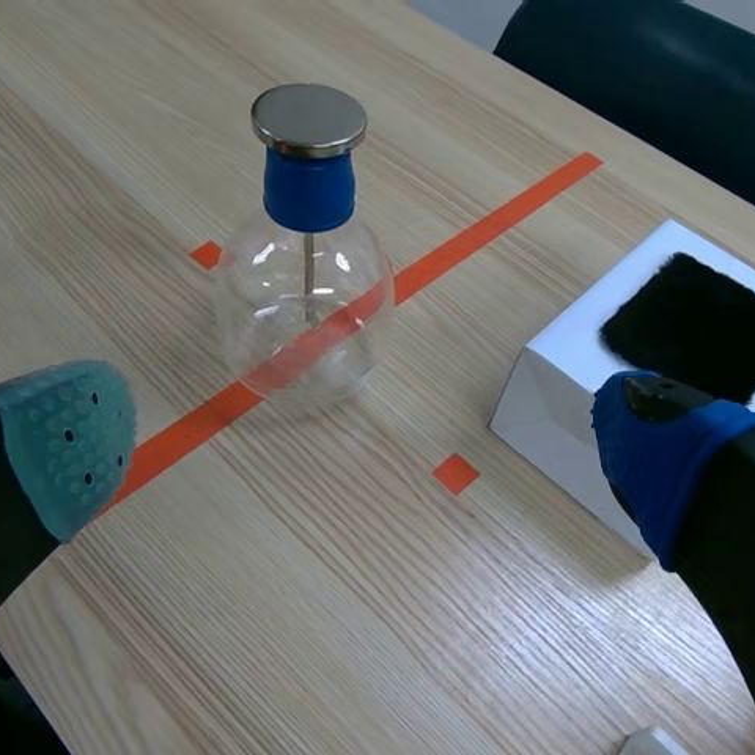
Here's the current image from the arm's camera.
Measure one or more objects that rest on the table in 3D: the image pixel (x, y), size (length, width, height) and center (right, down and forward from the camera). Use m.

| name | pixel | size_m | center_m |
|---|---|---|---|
| clear glass bottle | [305, 290] | [0.081, 0.066, 0.156] | [-0.036, -0.047, 0.302] |

